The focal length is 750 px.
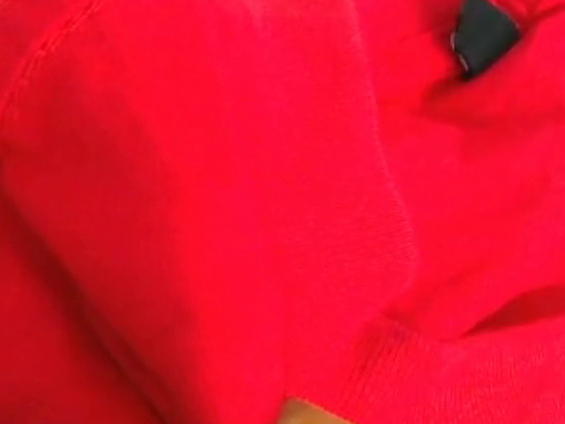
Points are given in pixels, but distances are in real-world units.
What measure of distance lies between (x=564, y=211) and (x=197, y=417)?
4.58 inches

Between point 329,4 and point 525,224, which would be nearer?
point 329,4

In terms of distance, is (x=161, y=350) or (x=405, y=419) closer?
(x=161, y=350)

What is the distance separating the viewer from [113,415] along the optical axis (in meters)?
0.07

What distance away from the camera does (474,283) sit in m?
0.15

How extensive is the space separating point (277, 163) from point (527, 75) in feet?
0.32

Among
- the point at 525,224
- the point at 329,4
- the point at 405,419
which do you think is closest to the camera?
the point at 329,4

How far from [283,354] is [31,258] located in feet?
0.09

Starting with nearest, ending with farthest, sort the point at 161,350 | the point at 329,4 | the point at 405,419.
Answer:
1. the point at 161,350
2. the point at 329,4
3. the point at 405,419

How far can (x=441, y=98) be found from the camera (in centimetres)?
15.6

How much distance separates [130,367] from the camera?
67mm

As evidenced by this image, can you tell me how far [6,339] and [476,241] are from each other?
10.5cm

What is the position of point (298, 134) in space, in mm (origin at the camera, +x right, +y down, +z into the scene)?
(2, -9, 84)

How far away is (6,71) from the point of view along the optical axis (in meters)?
0.06

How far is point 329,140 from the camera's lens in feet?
0.29

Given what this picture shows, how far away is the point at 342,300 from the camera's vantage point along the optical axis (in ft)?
0.28

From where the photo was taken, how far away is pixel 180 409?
2.57 inches

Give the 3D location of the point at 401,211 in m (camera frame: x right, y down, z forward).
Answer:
(0.015, 0.000, 0.095)

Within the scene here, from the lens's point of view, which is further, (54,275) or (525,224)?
(525,224)

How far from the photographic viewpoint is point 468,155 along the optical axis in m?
0.15

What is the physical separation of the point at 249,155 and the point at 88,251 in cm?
1.9

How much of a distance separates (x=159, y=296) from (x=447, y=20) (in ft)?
0.38

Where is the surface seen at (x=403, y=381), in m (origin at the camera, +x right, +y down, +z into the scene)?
(0.021, 0.029, 0.132)
